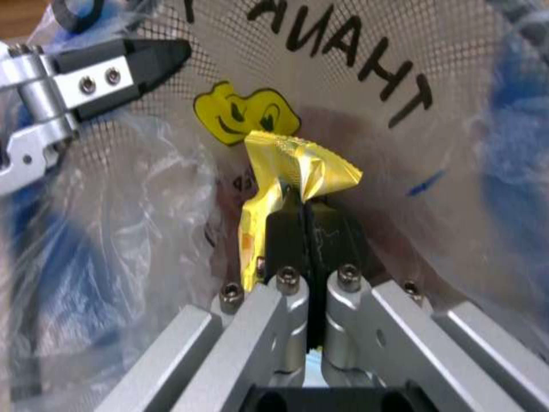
| which nearer the spot at pixel 136,43 vs the spot at pixel 499,348 | spot at pixel 499,348 |
| farther one between the spot at pixel 275,162 and the spot at pixel 202,327 | spot at pixel 275,162 |
| 3D distance between the spot at pixel 202,327 and the spot at pixel 136,43 (m) | 0.11 |
| range to the spot at pixel 262,206 (m) | 0.13 |
| the spot at pixel 262,206 to the spot at pixel 48,144 dist (m) | 0.08 |
| distance from camera to the spot at pixel 72,151 (m) | 0.12 |
| 3D distance between the spot at pixel 499,348 and the spot at pixel 72,151 (m) | 0.15 |
| distance camera to the spot at pixel 48,144 (m) | 0.10 |
